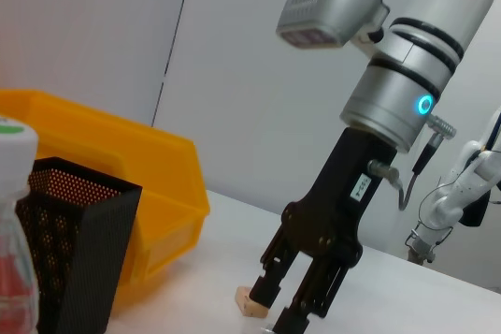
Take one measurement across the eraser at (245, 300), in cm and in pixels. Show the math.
Real span ≈ 3.7 cm
Endpoints: (236, 289), (261, 319)
Apparent span = √((261 − 236)² + (319 − 289)²) = 39 px
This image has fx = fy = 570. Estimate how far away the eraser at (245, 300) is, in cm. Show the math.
Distance from the camera = focal length × real span ÷ apparent span = 570 × 3.7 ÷ 39 = 54.1 cm
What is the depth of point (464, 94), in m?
2.371
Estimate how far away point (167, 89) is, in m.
0.892
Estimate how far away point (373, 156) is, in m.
0.449
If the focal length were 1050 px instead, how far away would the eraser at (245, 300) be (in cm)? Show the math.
Distance from the camera = focal length × real span ÷ apparent span = 1050 × 3.7 ÷ 39 = 99.6 cm
